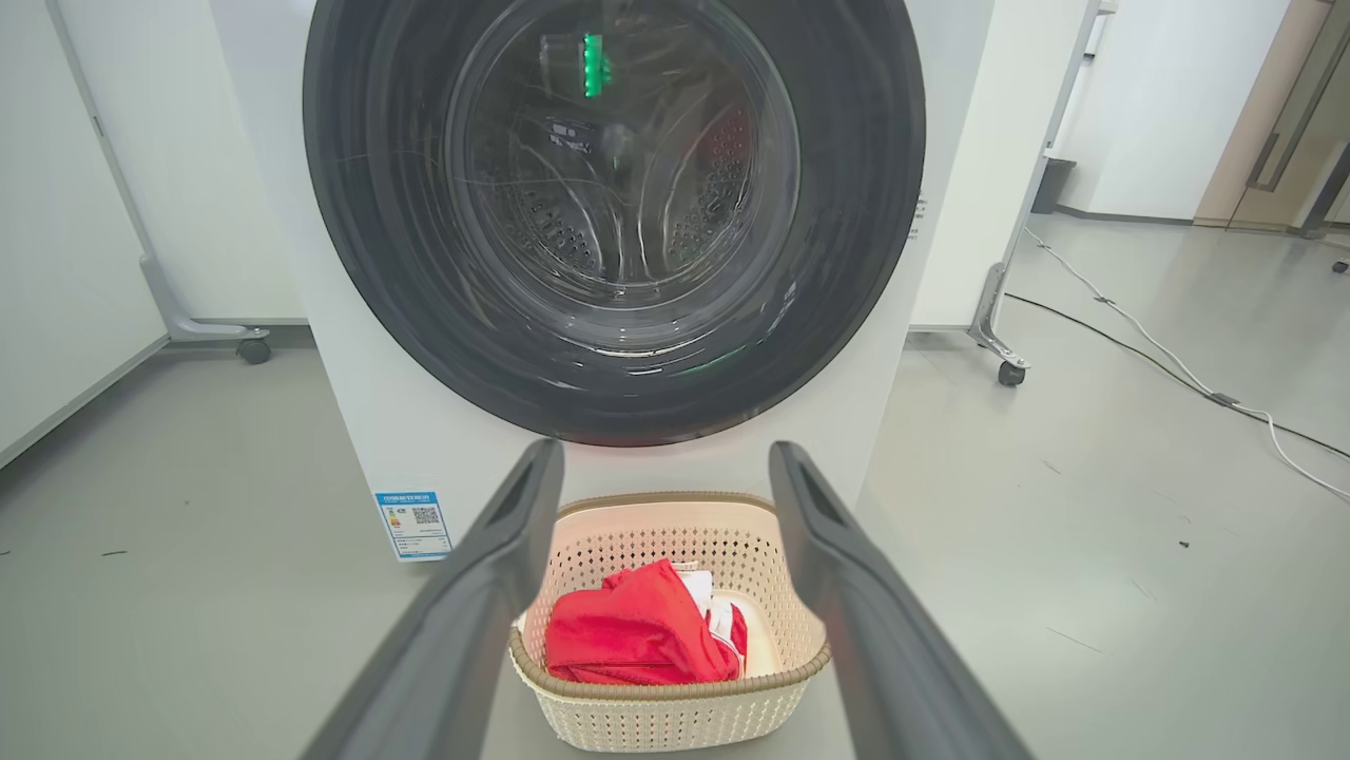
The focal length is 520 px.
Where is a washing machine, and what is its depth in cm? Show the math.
Position in the image: (606, 191)
Opposite edges: (293, 271), (922, 271)
Span in the image = 922 - 293 = 629 px
Real span ≈ 56.6 cm
Depth = focal length * real span / span in the image = 520 * 56.6 / 629 = 46.8 cm
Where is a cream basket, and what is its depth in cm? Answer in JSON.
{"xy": [710, 529], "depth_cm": 58.4}
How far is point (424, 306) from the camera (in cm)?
43.9
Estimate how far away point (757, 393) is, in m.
0.492
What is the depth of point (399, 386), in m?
0.502
